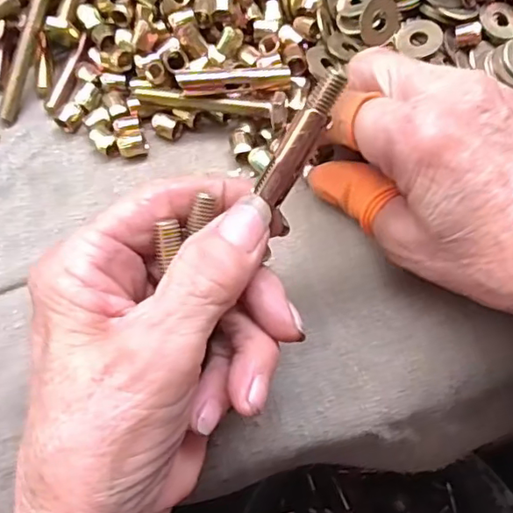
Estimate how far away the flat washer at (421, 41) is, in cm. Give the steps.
Edges: (394, 38), (443, 38)
Physical size: about 2.3 cm
Apparent size = 443 - 394 = 49 px
Focal length: about 560 px
Distance from the camera = focal length * physical size / apparent size = 560 * 2.3 / 49 = 26.3 cm
